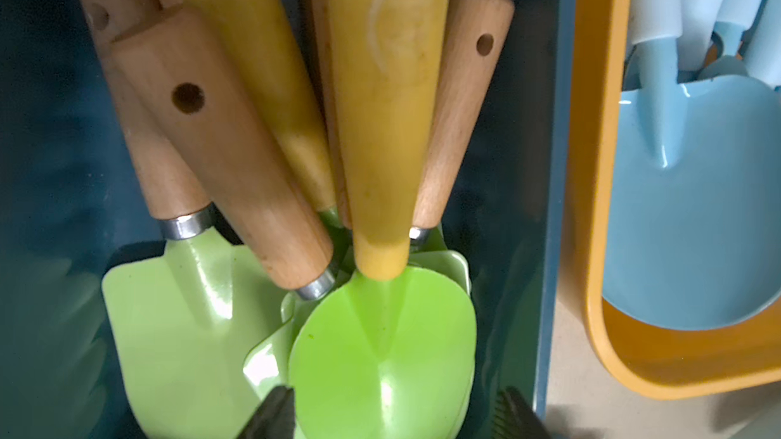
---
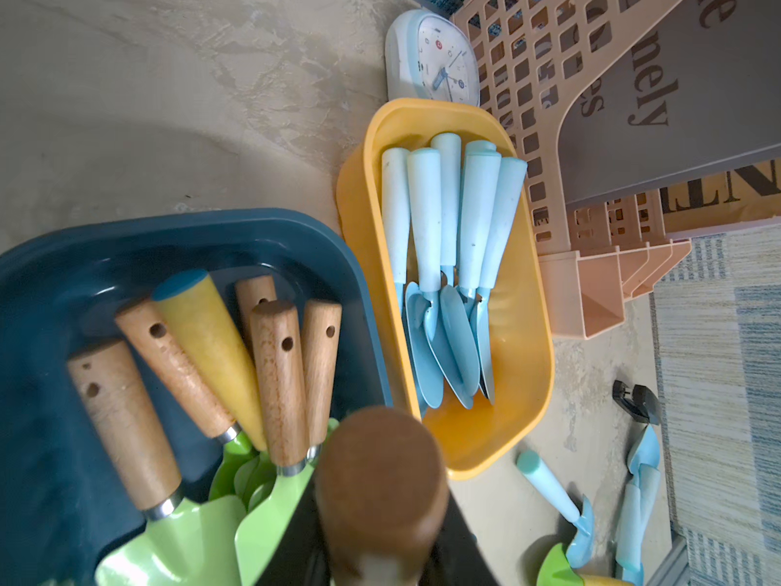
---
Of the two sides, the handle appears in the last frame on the left.
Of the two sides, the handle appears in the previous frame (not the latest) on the left.
